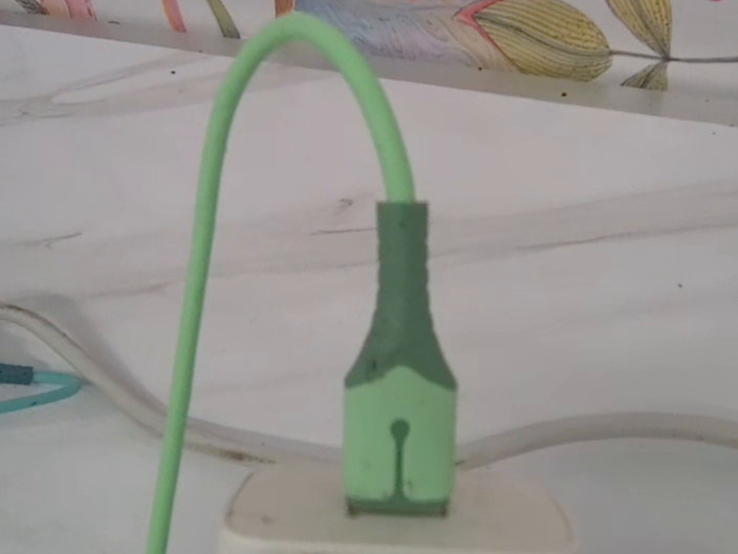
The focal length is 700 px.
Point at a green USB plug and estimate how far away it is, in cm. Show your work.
Pixel: (400, 404)
Opposite edges: (397, 513), (406, 202)
Span in the image = sqrt((406 - 397)**2 + (513 - 202)**2) = 311 px
Physical span ~ 3.3 cm
Distance from the camera = focal length * physical span / span in the image = 700 * 3.3 / 311 = 7.4 cm
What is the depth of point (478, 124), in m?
0.300
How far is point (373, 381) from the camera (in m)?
0.079
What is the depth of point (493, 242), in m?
0.258
